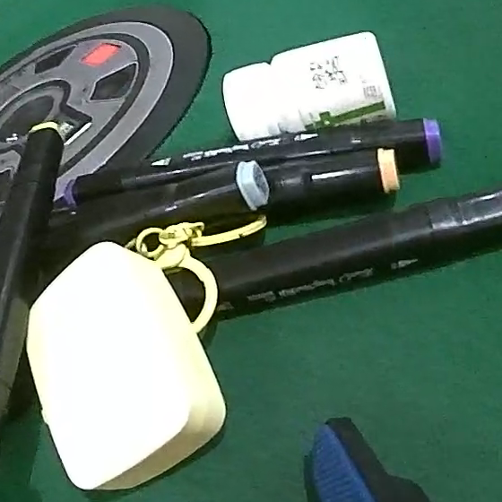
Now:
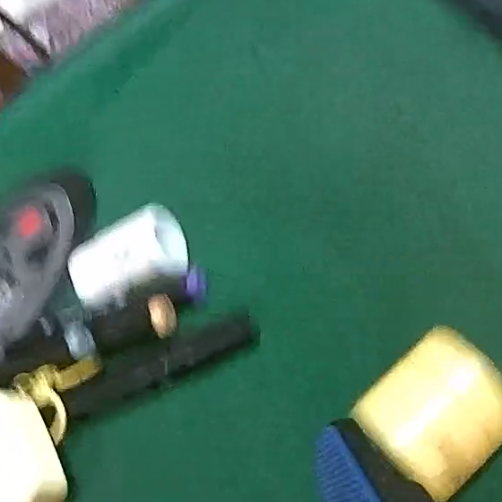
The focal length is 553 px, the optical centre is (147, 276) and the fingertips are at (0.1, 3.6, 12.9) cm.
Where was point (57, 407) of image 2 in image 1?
[206, 283]
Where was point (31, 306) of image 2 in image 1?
[108, 150]
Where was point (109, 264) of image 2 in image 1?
[301, 83]
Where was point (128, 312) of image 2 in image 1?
[324, 159]
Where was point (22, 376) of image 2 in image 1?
[150, 233]
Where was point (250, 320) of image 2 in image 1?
out of view
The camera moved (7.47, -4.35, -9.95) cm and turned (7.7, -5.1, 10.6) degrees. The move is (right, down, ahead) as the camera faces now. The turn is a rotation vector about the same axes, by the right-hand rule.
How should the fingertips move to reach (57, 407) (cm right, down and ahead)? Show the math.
In image 1: (206, 283)
Lens distortion: small
Without the rotation = (206, 283) rotated by (-7.7, 5.1, -10.6) degrees = (264, 342)
Disparity in x = 264 - 57 = 207 px
Pixels from centre = 264 - 147 = 117 px
Depth = (focal length × move right - pixels from centre × move ahead) / disparity = (553 × 7.47 - 117 × (-9.95)) / 207 = (4130.91 - (-1164.15)) / 207 = 5295.06 / 207 = 25.6 cm
Right of the camera ≈ -4.3 cm
Down from the camera ≈ 6.2 cm
Offset = (right, down, depth) - fingertips = (-4.3, 6.2, 25.6) - (0.1, 3.6, 12.9) = (-4.4, 2.6, 12.7) cm
Between the fingers? no
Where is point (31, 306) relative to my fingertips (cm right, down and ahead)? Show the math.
In image 1: (108, 150)
Lens distortion: small
Without the rotation = (108, 150) rotated by (-7.7, 5.1, -10.6) degrees = (142, 231)
Disparity in x = 142 - 31 = 111 px
Pixels from centre = 142 - 147 = -5 px
Depth = (focal length × move right - pixels from centre × move ahead) / disparity = (553 × 7.47 - (-5) × (-9.95)) / 111 = (4130.91 - 49.75) / 111 = 4081.16 / 111 = 36.8 cm
Right of the camera = (x - centre x) × depth / focal length = (31 - 147) × 36.8 / 553 = -7.7 cm
Down from the camera = (y - centre y) × depth / focal length = (306 - 276) × 36.8 / 553 = 2.0 cm
Offset = (right, down, depth) - fingertips = (-7.7, 2.0, 36.8) - (0.1, 3.6, 12.9) = (-7.8, -1.6, 23.9) cm
Between the fingers? no
